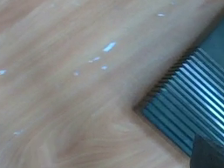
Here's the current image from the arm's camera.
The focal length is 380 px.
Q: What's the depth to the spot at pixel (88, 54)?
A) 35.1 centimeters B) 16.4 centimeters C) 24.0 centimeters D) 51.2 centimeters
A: C
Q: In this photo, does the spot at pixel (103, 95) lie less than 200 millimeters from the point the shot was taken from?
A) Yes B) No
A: B
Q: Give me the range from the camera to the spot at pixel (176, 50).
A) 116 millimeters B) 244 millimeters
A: B
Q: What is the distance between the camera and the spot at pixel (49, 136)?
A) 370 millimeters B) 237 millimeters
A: B
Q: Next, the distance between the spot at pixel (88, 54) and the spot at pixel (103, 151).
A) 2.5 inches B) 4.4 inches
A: A
